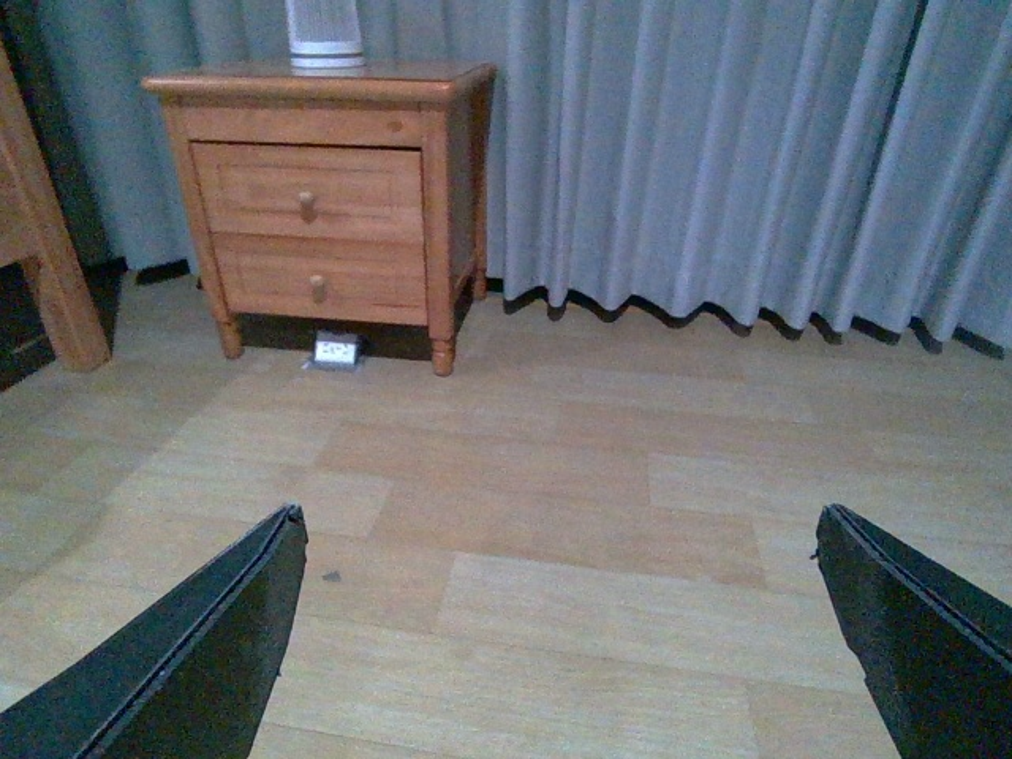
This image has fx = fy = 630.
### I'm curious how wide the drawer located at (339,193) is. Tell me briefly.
0.138 m wide.

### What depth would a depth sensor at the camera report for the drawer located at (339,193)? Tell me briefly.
Around 0.969 m.

